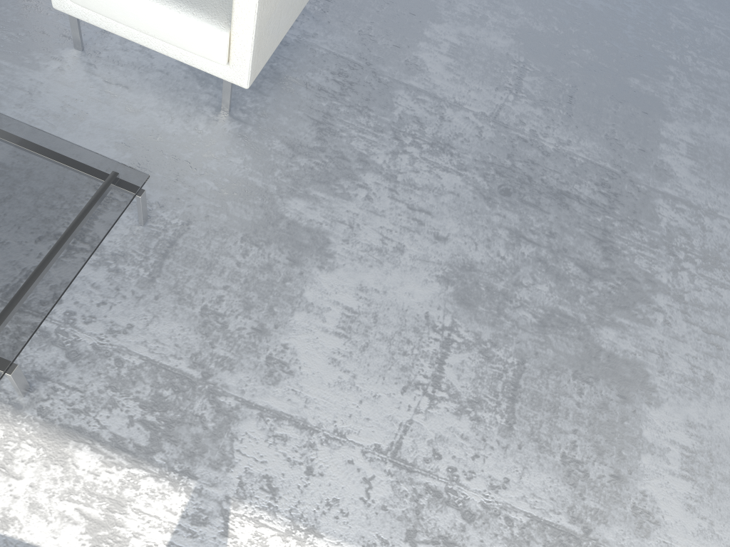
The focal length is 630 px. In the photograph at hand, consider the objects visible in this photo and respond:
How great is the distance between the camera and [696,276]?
2513mm

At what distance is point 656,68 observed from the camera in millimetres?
3232

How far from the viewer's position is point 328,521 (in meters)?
1.70

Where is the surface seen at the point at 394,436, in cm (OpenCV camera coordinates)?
(9, 48, 186)

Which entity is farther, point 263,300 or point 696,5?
point 696,5

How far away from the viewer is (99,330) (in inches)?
71.7

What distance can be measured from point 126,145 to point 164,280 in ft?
1.85

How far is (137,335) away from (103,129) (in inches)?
32.1

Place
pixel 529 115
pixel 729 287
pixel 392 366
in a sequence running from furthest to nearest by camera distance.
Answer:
pixel 529 115, pixel 729 287, pixel 392 366

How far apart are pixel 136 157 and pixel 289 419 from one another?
106cm

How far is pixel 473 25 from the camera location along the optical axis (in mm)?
3050

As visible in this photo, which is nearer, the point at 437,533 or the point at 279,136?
the point at 437,533

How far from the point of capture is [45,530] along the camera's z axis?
1.53 meters

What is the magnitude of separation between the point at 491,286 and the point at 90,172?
1360mm

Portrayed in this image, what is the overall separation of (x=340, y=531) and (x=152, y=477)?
1.69 feet

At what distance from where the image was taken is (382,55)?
2.77 meters

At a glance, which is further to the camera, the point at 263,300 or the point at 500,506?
the point at 263,300

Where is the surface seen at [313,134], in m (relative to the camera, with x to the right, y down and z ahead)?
(-0.20, -0.53, 2.42)

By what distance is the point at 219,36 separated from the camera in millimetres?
2084

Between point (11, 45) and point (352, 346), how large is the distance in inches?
65.7

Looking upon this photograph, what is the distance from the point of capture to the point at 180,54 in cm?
221

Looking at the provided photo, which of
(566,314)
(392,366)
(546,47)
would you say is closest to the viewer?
(392,366)

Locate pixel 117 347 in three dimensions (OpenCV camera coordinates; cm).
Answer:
(-71, 21, 181)
